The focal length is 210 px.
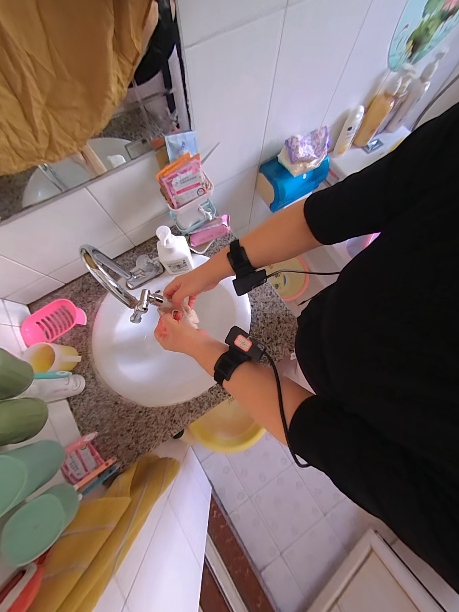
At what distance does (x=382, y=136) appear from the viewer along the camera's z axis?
91.5 centimetres

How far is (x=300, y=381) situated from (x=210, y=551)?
114.3 centimetres

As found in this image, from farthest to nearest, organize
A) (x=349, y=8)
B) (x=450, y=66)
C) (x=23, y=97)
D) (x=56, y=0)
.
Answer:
(x=450, y=66)
(x=349, y=8)
(x=23, y=97)
(x=56, y=0)

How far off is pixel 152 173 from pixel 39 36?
356 millimetres

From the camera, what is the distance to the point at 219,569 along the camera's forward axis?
1.072 m

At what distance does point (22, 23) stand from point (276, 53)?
19.10 inches

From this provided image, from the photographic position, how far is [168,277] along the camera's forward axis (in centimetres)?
68.8

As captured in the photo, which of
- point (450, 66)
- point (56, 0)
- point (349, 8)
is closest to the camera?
point (56, 0)

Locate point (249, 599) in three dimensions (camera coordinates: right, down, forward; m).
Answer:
(0.101, 1.478, 1.057)

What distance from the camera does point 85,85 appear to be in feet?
1.011

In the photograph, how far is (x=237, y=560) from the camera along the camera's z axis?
110.2 cm

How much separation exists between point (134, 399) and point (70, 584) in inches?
12.59

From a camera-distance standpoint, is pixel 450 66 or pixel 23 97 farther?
pixel 450 66

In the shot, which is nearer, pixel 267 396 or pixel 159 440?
pixel 267 396

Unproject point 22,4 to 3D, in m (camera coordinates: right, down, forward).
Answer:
(-0.232, -0.338, 0.236)

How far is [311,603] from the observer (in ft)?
3.494

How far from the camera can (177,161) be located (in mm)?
489

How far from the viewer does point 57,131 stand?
13.38 inches

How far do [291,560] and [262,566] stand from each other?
0.516 ft

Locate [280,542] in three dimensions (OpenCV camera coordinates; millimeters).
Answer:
(275, 1283, 1140)

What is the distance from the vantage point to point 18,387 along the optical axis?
35.5cm

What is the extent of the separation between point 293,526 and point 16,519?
1.374 metres

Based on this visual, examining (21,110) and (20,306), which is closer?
(21,110)
